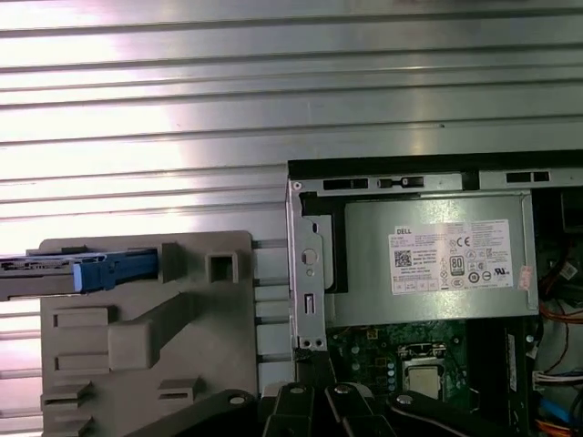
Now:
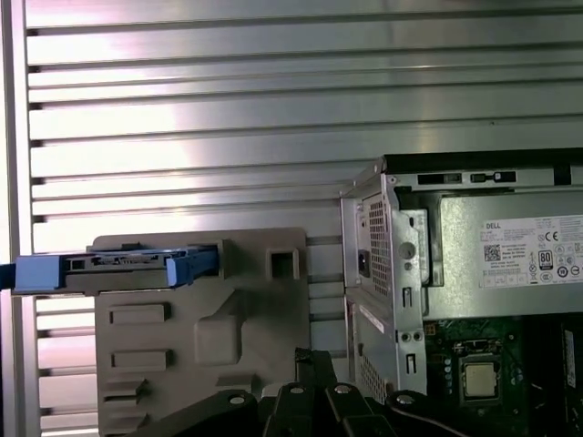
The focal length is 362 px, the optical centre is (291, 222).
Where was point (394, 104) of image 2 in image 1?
[342, 107]
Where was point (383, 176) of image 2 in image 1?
[289, 181]
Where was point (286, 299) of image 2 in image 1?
[232, 302]
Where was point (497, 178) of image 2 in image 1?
[405, 184]
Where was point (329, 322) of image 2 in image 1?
[275, 326]
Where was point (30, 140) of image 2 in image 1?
out of view
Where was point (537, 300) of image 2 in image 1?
[448, 306]
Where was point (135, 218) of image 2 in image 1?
[82, 221]
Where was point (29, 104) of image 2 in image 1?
out of view
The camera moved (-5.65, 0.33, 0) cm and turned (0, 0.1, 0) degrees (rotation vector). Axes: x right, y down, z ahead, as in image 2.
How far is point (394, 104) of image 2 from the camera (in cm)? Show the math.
Match in image 1: (342, 107)
Lens distortion: small
Corrected for the turn = (342, 107) rotated by (0, -0.1, 0) degrees = (341, 107)
Parallax in x = 341 - 394 = -53 px
Pixels from centre = 341 - 291 = 50 px
Depth = (focal length * move right - pixels from centre * move ahead) / parallax = (362 * (-5.65) - 50 * 0) / (-53) = (-2045.3 - 0) / (-53) = -2045.3 / (-53) = 38.6 cm
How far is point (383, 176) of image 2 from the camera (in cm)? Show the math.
Match in image 1: (289, 181)
Lens distortion: small
Corrected for the turn = (289, 181) rotated by (0, -0.1, 0) degrees = (288, 181)
Parallax in x = 288 - 383 = -95 px
Pixels from centre = 288 - 291 = -3 px
Depth = (focal length * move right - pixels from centre * move ahead) / parallax = (362 * (-5.65) - (-3) * 0) / (-95) = (-2045.3 - 0) / (-95) = -2045.3 / (-95) = 21.5 cm
